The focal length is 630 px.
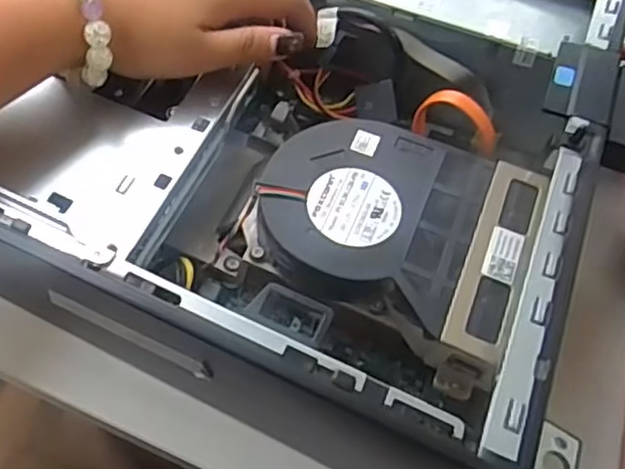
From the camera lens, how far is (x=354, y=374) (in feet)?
0.783

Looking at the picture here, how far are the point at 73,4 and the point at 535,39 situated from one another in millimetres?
237

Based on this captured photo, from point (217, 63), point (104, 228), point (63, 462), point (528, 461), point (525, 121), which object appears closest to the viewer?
point (528, 461)

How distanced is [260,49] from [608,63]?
170 millimetres

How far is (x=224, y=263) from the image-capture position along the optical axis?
0.320 metres

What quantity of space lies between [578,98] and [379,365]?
0.157m

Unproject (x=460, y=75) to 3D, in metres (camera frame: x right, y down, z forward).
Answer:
(0.080, -0.089, 0.359)

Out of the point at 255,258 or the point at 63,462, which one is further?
the point at 63,462

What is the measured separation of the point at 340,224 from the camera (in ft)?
0.943

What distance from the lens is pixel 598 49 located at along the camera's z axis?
0.331m

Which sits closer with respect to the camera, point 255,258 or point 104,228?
point 104,228

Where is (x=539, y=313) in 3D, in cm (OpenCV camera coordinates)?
(8.3, 2.9, 25.6)

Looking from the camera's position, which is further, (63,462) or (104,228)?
(63,462)

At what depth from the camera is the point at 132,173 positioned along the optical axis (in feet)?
0.938

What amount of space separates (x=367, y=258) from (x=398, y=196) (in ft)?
0.117

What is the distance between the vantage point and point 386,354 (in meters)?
0.326

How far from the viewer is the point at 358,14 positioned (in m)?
0.355

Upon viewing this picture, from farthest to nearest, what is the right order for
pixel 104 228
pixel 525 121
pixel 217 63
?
pixel 525 121
pixel 217 63
pixel 104 228

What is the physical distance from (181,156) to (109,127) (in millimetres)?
42

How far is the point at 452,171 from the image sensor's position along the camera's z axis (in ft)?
1.014

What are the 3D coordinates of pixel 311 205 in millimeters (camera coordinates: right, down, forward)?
(-1, -14, 291)

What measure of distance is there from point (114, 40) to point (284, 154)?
9.8 centimetres

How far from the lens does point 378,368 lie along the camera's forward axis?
323 millimetres
